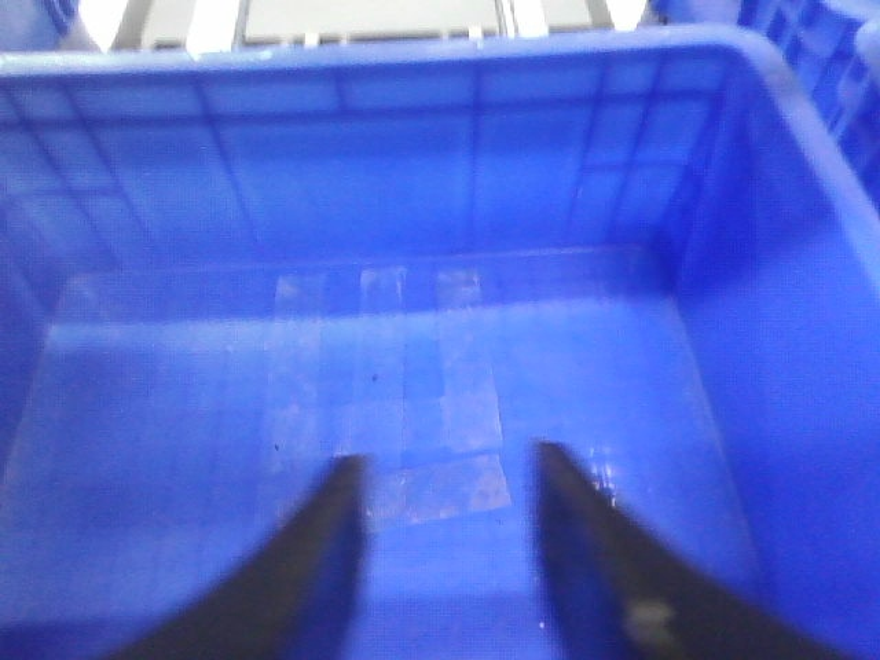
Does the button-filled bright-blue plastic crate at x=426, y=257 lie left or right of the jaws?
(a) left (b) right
a
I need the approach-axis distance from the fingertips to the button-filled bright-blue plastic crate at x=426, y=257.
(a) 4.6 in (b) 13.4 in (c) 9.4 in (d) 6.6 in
b
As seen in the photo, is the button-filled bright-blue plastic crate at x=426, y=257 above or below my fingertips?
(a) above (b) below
a
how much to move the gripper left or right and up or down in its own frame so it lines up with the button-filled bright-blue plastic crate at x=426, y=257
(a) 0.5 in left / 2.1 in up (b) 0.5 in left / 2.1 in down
b
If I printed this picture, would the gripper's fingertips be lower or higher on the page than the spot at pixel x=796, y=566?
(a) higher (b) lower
a
